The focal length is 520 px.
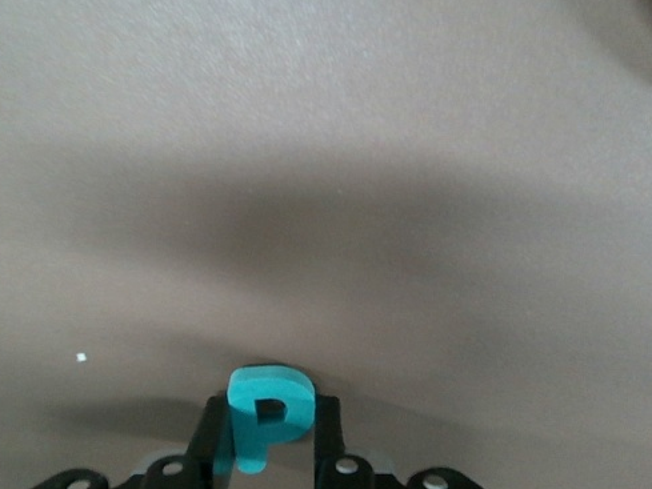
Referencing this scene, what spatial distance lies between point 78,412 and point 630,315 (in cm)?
17.4

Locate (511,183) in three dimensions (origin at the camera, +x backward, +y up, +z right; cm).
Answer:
(-14.9, 1.8, 5.3)

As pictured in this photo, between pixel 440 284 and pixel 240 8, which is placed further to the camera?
pixel 440 284

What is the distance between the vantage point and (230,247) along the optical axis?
5.87 inches

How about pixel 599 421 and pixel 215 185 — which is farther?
pixel 599 421

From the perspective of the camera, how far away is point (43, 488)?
10.8 centimetres

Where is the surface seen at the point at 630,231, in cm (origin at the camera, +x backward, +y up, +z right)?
(-15.5, 0.4, 8.9)

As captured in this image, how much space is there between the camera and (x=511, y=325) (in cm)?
16.0

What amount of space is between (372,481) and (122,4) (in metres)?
0.133

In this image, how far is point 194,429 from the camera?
0.534 feet

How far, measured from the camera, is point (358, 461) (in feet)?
0.395

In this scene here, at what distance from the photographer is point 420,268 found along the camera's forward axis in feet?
0.506

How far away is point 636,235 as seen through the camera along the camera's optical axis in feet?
0.510

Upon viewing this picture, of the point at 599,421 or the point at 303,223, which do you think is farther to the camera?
the point at 599,421

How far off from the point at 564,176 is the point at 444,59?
1.91 inches

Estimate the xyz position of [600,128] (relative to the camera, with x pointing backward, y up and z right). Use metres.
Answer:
(-0.147, 0.033, 0.077)

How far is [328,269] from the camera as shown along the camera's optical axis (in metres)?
0.153

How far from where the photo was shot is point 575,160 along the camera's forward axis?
0.149 meters

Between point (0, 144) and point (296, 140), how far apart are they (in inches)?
3.24

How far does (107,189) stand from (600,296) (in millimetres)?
149

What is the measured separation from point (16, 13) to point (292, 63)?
7.4 cm
